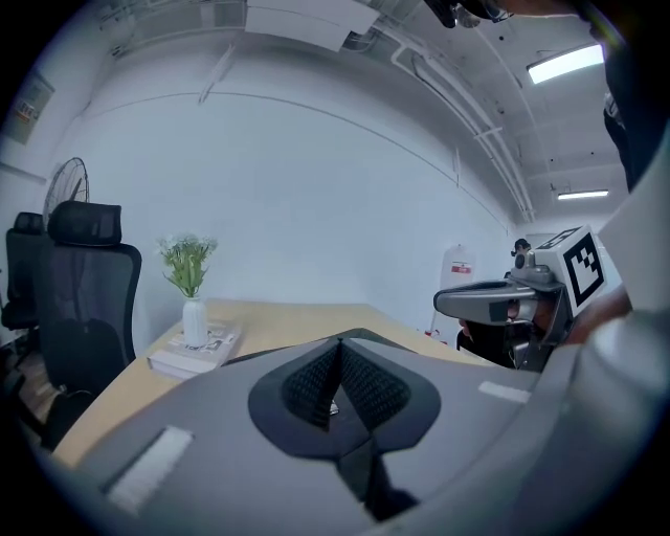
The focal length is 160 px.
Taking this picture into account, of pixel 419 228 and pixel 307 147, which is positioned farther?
pixel 419 228

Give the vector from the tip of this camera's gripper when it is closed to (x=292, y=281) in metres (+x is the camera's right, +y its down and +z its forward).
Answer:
(-0.265, 0.045, 0.788)

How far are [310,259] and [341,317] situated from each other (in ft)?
1.259

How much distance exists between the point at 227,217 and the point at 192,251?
55.6 centimetres

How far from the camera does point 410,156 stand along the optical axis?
116.4 centimetres

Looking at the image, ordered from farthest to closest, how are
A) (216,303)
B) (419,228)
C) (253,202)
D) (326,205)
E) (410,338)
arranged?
(419,228)
(326,205)
(253,202)
(216,303)
(410,338)

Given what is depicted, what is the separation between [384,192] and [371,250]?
0.453 m

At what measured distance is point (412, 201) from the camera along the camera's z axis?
3.881ft

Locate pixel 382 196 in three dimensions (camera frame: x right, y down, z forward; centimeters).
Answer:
(33.0, -49.2, 107.5)

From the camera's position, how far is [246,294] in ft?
2.653

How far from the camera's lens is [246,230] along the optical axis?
0.789m

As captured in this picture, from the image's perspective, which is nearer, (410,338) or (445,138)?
(410,338)

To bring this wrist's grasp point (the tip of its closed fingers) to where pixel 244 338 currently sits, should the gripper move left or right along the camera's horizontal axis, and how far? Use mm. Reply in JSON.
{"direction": "left", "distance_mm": 304}

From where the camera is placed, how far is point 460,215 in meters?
1.464

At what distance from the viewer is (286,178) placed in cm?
84.0

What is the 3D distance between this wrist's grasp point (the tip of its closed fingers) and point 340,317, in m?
0.683

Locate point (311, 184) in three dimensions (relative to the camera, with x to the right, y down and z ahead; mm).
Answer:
(-154, -480, 894)

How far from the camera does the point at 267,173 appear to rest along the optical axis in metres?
0.800

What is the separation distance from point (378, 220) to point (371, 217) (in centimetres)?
6.3

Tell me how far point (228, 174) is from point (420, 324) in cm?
183.6

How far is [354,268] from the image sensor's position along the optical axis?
1030mm

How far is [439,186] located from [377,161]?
750mm

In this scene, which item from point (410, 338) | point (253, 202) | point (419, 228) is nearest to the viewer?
point (410, 338)

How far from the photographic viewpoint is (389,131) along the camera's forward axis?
1.078 metres

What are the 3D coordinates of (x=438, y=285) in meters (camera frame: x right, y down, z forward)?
(0.966, 0.203, 1.362)

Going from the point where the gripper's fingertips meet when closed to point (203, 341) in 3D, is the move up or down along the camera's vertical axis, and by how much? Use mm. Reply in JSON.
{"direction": "down", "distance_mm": 140}
